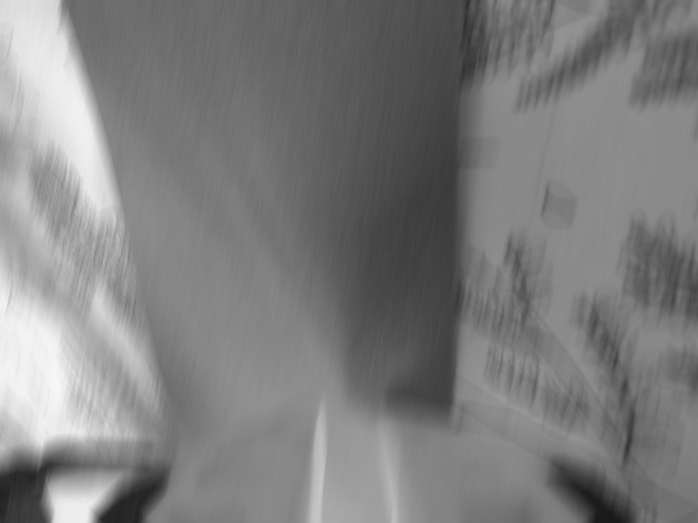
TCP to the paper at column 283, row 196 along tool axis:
0.9 cm.
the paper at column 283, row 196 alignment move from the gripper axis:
1.4 cm to the left and 4.9 cm up.
